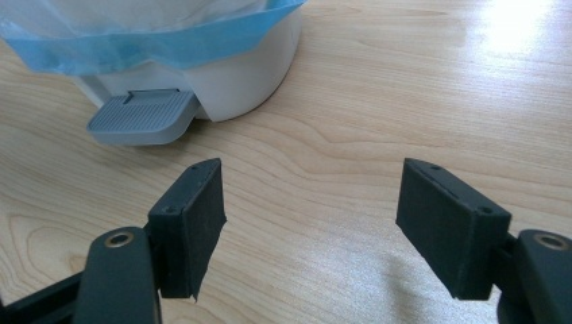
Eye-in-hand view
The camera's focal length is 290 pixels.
Pixel (37, 53) sits 0.161 meters from the camera.
Pixel (312, 135) sits 0.183 meters from the camera.
Pixel (541, 35) sits 0.197 meters from the camera.
Pixel (381, 232) sits 0.137 meters from the camera.
Pixel (24, 199) sits 0.200 meters from the camera.
